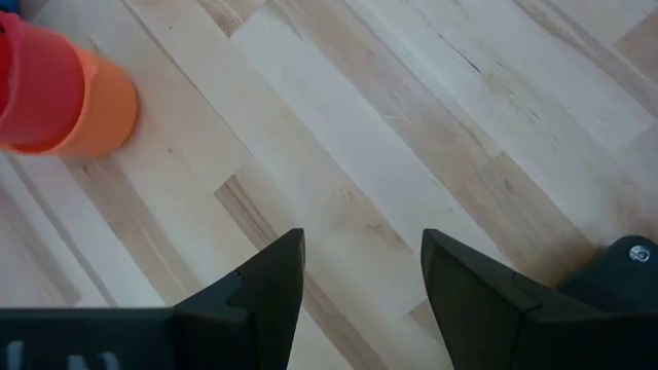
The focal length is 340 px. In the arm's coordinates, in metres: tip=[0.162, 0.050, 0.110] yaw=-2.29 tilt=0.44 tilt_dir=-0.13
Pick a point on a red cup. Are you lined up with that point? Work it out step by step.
Red cup: pixel (42, 81)
Where the gripper would land: (395, 216)
Gap right in the picture ≈ -0.195 m
Gap up in the picture ≈ 0.080 m
Picture right, in the arm's axes = (cos(yaw), sin(yaw)) = (cos(-2.29), sin(-2.29)) = (-0.659, -0.752)
Picture up, in the arm's axes = (-sin(yaw), cos(yaw)) = (0.752, -0.659)
Move = gap right · picture right + gap up · picture up = -0.195 · (-0.659, -0.752) + 0.080 · (0.752, -0.659) = (0.189, 0.094) m
Goal = tip + move = (0.162, 0.050) + (0.189, 0.094) = (0.351, 0.144) m
Length of the move = √(0.189² + 0.094²) = 0.211 m
Lined up (within 0.02 m)? 0.211 ≥ 0.02, so no
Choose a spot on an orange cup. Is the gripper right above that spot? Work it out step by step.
Orange cup: pixel (104, 126)
Where the gripper would land: (395, 216)
Gap right in the picture ≈ -0.204 m
Gap up in the picture ≈ 0.063 m
Picture right, in the arm's axes = (cos(yaw), sin(yaw)) = (cos(-2.29), sin(-2.29)) = (-0.659, -0.752)
Picture up, in the arm's axes = (-sin(yaw), cos(yaw)) = (0.752, -0.659)
Move = gap right · picture right + gap up · picture up = -0.204 · (-0.659, -0.752) + 0.063 · (0.752, -0.659) = (0.182, 0.112) m
Goal = tip + move = (0.162, 0.050) + (0.182, 0.112) = (0.344, 0.162) m
Length of the move = √(0.182² + 0.112²) = 0.214 m
Lined up (within 0.02 m)? 0.214 ≥ 0.02, so no
